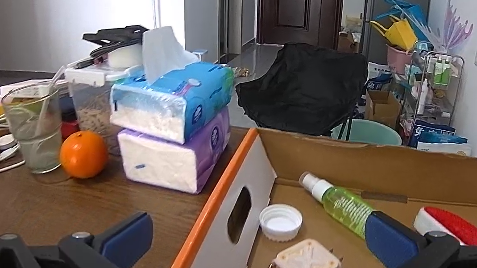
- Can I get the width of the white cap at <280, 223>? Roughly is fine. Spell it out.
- four centimetres
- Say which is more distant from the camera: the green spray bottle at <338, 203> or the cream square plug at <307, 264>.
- the green spray bottle
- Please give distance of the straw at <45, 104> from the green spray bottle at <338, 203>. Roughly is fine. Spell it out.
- thirty-seven centimetres
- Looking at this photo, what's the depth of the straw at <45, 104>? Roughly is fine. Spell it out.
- thirty-six centimetres
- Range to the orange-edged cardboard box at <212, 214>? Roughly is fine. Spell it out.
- twenty-four centimetres
